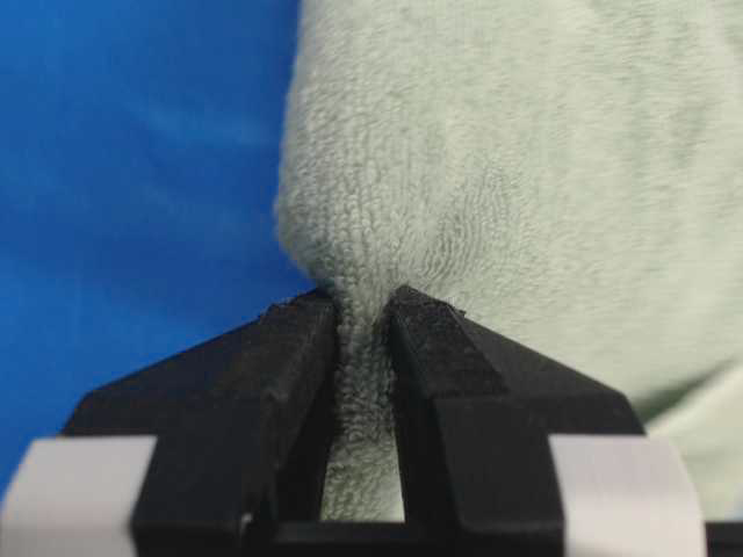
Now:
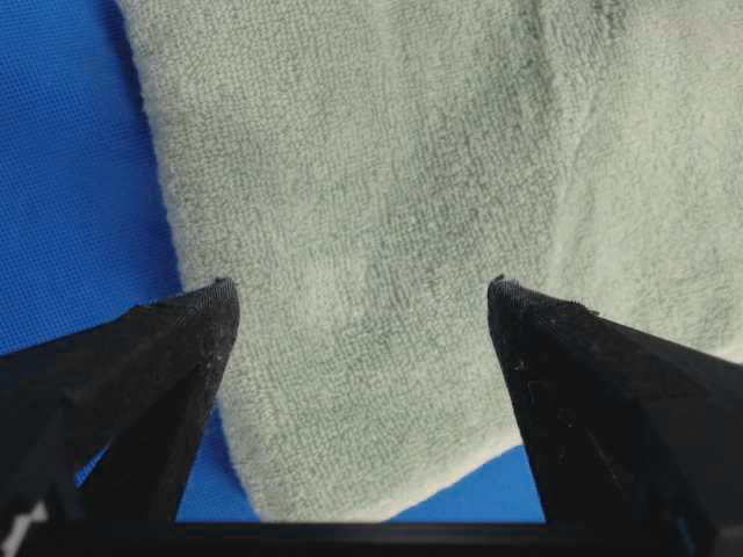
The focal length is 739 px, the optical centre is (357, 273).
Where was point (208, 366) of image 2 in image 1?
on the gripper
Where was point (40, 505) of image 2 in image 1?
on the gripper
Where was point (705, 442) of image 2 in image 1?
on the gripper
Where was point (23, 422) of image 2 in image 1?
on the gripper
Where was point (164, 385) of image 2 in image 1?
on the gripper
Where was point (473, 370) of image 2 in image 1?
hidden
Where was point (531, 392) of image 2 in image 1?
on the gripper
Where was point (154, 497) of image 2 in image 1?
on the gripper
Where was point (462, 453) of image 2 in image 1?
hidden
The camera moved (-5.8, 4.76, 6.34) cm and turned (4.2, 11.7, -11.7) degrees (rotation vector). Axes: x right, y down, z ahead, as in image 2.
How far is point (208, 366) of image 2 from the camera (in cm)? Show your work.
Match in image 1: it moves with the camera, so can't triangulate
Estimated depth ≈ 14.6 cm
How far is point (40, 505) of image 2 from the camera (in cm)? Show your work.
Match in image 1: it moves with the camera, so can't triangulate
Estimated depth ≈ 8.8 cm
